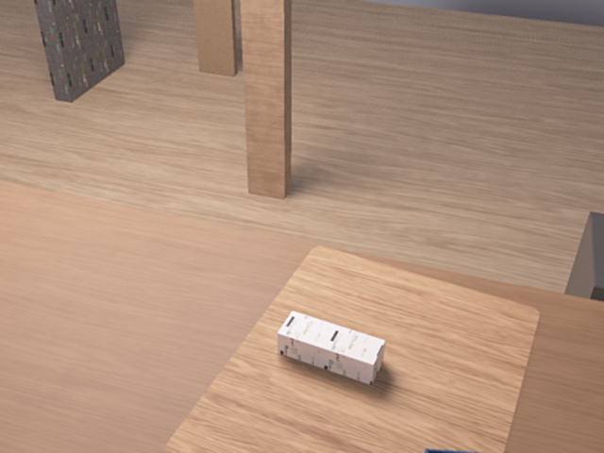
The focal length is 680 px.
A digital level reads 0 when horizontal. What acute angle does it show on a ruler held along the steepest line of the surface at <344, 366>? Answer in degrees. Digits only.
90
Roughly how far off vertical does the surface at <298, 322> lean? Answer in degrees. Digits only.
90
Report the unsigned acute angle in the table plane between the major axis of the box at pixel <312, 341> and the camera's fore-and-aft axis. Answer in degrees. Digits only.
66
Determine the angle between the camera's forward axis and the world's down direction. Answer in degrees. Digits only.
54
